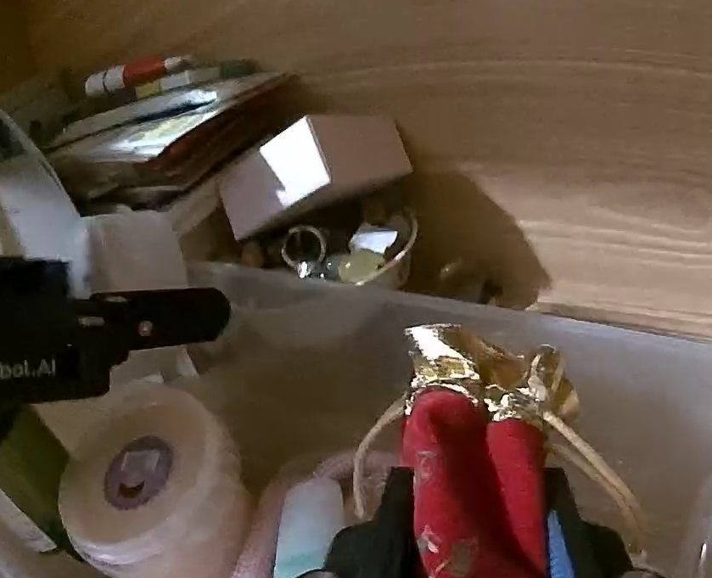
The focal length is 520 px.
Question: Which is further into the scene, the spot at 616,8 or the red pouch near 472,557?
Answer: spot at 616,8

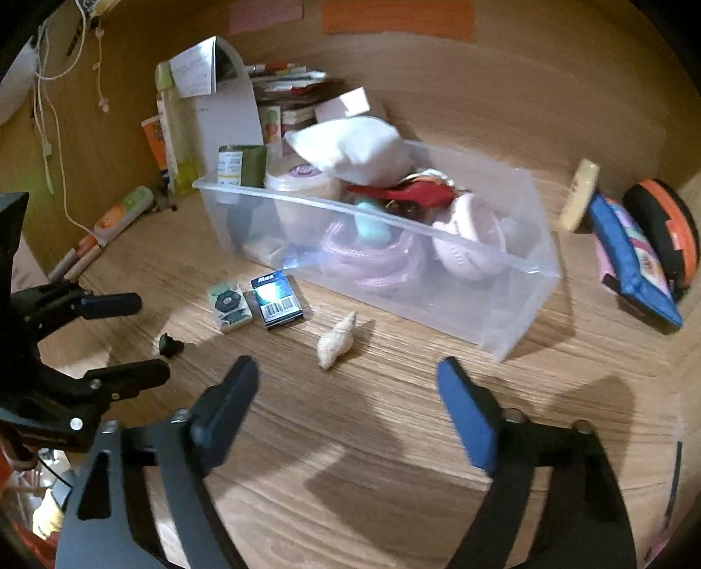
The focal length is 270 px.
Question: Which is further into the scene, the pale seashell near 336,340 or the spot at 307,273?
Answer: spot at 307,273

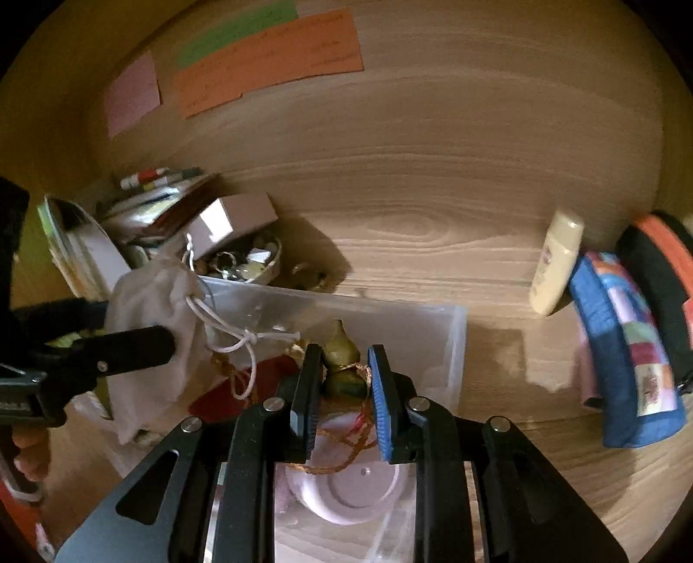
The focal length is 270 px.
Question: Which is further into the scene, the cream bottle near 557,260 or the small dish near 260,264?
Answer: small dish

